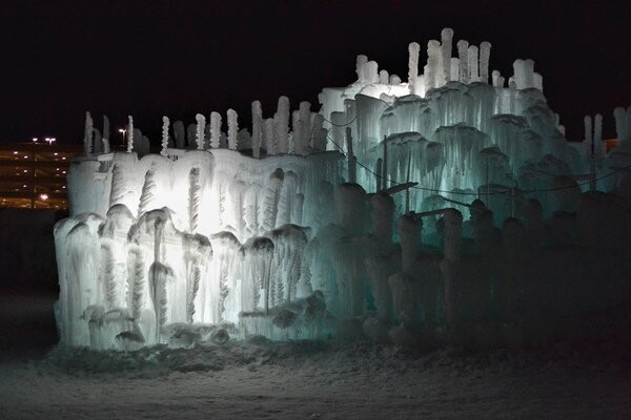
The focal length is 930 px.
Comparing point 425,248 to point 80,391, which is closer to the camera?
point 80,391

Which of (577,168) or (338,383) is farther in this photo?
(577,168)

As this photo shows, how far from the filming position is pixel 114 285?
18.4 m

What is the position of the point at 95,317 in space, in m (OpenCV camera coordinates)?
(-4.37, 2.14, 18.41)

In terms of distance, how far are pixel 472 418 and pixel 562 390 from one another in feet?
7.75

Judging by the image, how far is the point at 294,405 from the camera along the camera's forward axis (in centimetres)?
1372

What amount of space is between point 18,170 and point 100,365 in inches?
1520

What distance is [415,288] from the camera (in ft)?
57.2

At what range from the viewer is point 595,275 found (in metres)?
18.2

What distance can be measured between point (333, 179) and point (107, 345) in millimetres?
5740

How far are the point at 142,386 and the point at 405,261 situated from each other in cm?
539

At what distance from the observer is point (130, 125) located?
68.4ft

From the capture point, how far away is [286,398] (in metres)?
14.3

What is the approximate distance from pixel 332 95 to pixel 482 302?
311 inches

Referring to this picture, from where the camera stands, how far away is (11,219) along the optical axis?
38.0 meters

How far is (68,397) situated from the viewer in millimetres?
14805

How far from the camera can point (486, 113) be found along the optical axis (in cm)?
2086

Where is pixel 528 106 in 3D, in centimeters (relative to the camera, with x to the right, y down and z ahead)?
(493, -240, 2147)

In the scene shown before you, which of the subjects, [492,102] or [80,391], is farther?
[492,102]

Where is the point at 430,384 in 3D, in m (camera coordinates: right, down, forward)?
(1.86, 2.83, 15.02)

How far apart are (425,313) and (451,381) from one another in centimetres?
251
